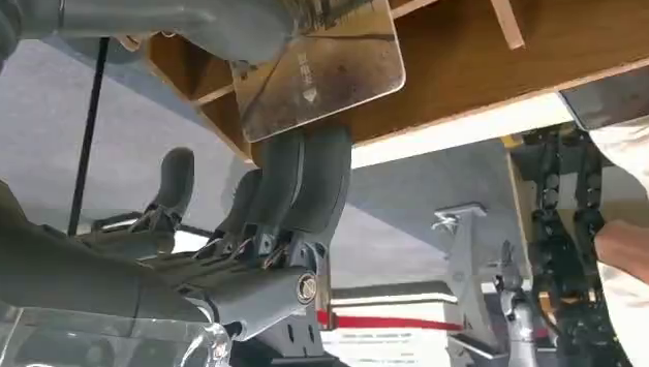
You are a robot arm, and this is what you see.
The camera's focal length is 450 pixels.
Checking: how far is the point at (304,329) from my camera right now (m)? Estimated at 1.27 m.
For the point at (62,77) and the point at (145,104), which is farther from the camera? Farther: the point at (145,104)
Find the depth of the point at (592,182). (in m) Roughly 1.95 m from the viewpoint.
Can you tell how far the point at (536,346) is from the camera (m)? Its depth is about 1.63 m.
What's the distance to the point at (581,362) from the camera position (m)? That's 1.63 m.
